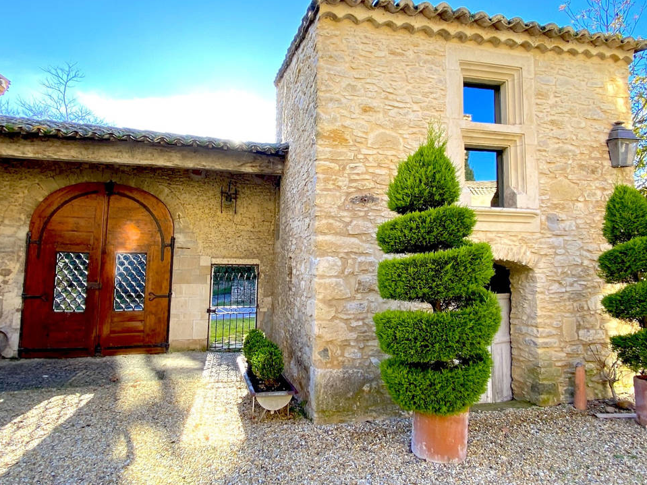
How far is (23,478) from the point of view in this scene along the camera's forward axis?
3.03 metres

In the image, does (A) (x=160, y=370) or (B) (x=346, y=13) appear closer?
(B) (x=346, y=13)

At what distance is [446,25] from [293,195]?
9.58ft

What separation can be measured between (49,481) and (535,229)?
5407 millimetres

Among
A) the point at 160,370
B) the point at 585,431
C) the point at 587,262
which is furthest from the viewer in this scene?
the point at 160,370

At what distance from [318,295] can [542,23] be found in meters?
4.42

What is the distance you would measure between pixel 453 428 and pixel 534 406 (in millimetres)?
2036

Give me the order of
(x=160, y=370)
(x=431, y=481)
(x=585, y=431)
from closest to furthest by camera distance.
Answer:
1. (x=431, y=481)
2. (x=585, y=431)
3. (x=160, y=370)

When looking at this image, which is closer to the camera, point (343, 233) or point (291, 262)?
point (343, 233)

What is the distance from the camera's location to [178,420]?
4140mm

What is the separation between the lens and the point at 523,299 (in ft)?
15.8

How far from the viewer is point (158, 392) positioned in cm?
491

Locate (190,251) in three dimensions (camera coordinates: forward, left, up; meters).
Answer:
(7.02, 2.42, -0.15)

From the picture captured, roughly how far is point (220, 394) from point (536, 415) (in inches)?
150

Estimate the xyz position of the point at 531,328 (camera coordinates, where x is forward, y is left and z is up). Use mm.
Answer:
(4709, -2593, -1061)

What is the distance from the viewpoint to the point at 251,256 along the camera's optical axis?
284 inches

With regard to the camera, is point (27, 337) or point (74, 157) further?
point (27, 337)

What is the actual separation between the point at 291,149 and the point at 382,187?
1851 mm

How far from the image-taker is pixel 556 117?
16.1 feet

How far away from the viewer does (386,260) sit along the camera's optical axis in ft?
11.5

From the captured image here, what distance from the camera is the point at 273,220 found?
7.33 meters

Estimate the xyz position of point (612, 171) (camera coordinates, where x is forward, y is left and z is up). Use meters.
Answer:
(5.05, -3.91, 0.96)

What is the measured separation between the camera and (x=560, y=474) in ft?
10.5
